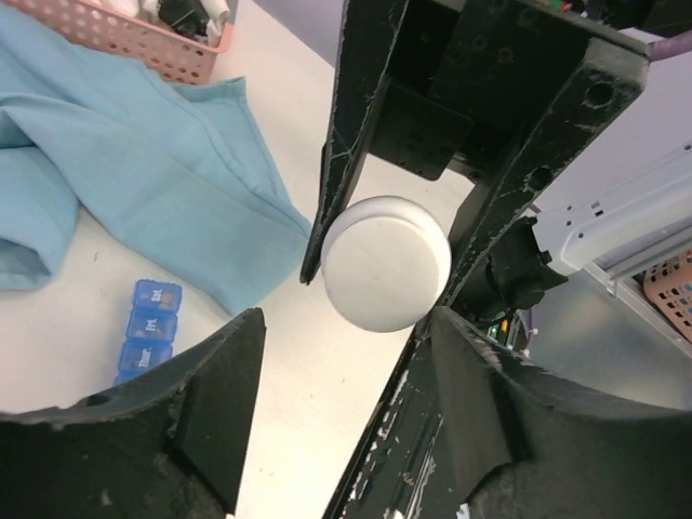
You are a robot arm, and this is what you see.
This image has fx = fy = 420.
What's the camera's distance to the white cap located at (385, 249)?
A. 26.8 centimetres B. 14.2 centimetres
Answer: B
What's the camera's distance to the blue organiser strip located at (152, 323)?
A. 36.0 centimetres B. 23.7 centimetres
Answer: A
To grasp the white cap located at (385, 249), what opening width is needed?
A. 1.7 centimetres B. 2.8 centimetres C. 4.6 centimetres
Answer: C
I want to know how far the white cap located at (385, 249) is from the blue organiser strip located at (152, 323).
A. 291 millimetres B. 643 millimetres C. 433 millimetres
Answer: A
